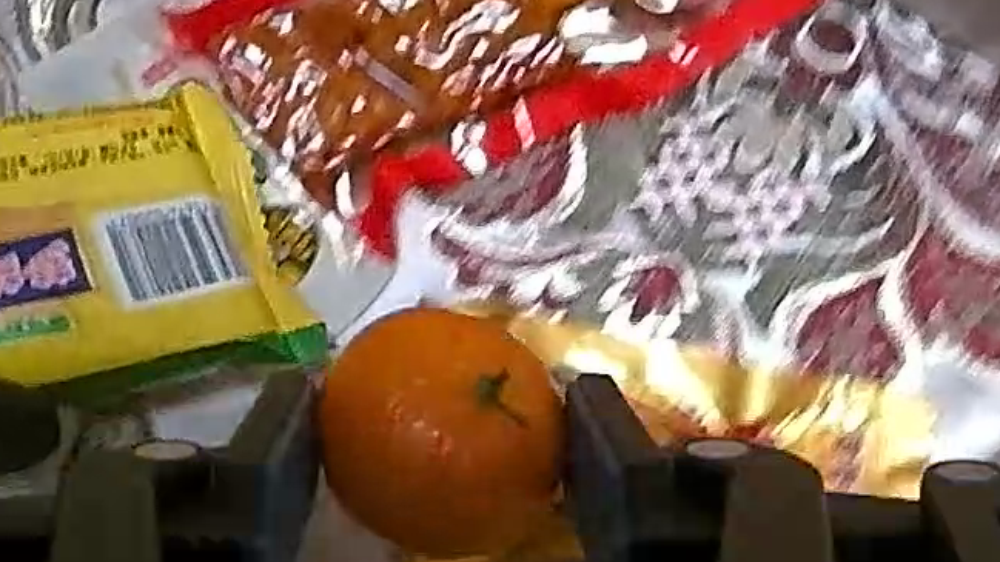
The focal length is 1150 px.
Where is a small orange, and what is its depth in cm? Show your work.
Location: (439, 416)
Endpoints: (442, 310), (442, 558)
Size in pixels = 558 - 310 = 248 px
Actual size: about 3.3 cm
Distance = focal length * actual size / size in pixels = 1150 * 3.3 / 248 = 15.3 cm
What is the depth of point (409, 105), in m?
0.237
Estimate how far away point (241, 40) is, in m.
0.236
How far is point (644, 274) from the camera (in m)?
0.227
